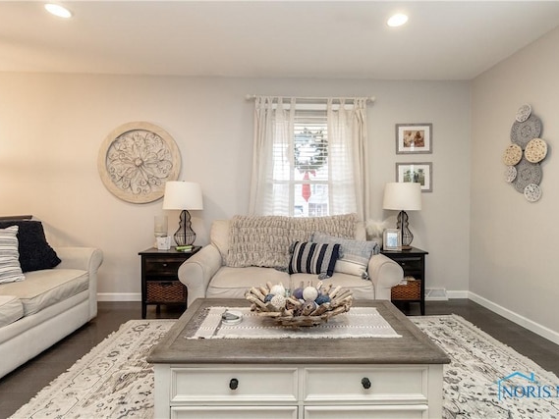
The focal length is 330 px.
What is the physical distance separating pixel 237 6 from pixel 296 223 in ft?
6.39

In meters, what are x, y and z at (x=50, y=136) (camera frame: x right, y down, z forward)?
(-2.64, -0.84, 3.86)

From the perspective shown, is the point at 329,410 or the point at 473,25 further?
the point at 473,25

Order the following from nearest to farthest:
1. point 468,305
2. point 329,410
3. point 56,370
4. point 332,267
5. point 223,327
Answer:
point 329,410 < point 223,327 < point 56,370 < point 332,267 < point 468,305

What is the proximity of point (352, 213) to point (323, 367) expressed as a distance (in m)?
2.47

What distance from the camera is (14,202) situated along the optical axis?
12.7 ft

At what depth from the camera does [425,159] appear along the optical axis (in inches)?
154

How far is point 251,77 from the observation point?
12.7 feet

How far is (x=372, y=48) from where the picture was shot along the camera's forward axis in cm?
309

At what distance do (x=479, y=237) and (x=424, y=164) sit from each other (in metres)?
1.05

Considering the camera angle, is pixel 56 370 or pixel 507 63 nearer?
pixel 56 370

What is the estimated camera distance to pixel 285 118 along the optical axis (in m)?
3.82

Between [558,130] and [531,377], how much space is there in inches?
75.2

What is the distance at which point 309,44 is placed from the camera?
3029mm

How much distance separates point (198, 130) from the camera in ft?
12.8

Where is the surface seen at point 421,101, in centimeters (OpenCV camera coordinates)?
(171, -129, 389)

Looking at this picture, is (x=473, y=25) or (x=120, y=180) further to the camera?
(x=120, y=180)

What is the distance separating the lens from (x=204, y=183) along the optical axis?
390cm

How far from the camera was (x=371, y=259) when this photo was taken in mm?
2919

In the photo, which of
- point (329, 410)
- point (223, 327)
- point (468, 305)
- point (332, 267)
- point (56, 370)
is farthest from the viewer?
point (468, 305)

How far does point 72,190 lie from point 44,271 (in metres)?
1.29

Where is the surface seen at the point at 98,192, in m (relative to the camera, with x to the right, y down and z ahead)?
(-2.10, -0.19, 3.88)

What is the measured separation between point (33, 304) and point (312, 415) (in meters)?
2.11
